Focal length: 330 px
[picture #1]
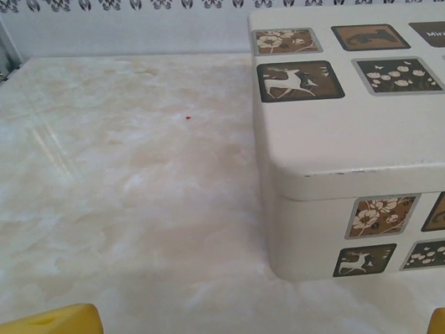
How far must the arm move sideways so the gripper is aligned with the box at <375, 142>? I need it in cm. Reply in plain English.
It's 4.5 cm to the right.
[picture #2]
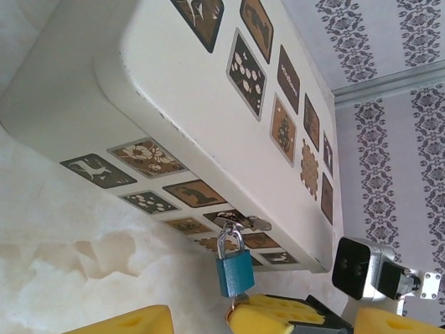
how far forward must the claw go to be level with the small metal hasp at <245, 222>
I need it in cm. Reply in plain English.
10.4 cm along the approach axis.
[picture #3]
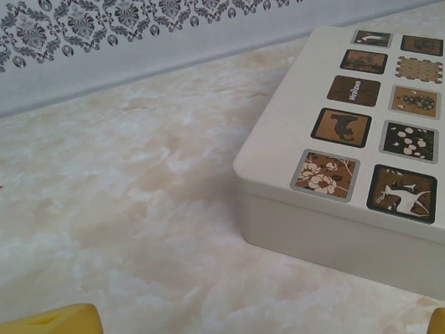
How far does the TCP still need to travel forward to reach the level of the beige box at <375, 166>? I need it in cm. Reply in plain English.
Roughly 13.8 cm.
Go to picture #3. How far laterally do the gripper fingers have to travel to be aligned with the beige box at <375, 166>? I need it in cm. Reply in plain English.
7.4 cm to the right, more or less.
